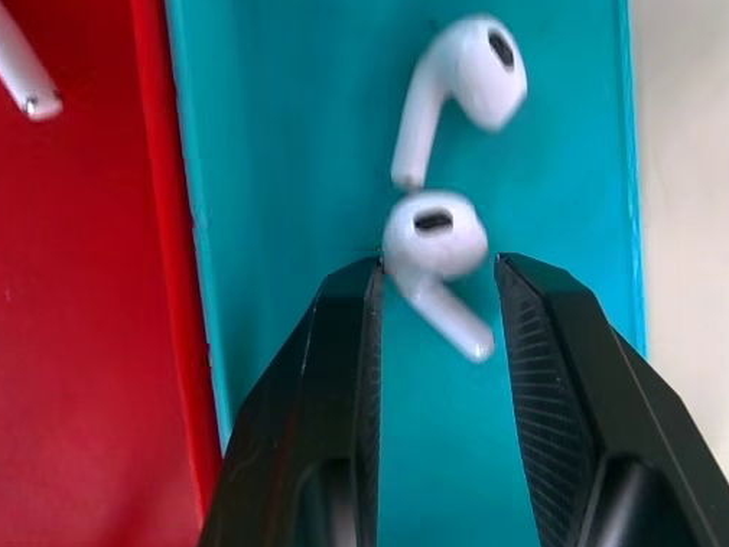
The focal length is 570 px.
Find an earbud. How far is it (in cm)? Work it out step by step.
Location: (472, 65)
Endpoints: (399, 133), (517, 46)
Size in pixels = sqrt((517 - 399)^2 + (133 - 46)^2) = 147 px
Actual size: about 2.6 cm
Distance from the camera = focal length * actual size / size in pixels = 570 * 2.6 / 147 = 10.1 cm
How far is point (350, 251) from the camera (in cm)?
10.8
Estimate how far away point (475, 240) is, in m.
0.102
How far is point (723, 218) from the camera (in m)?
0.131
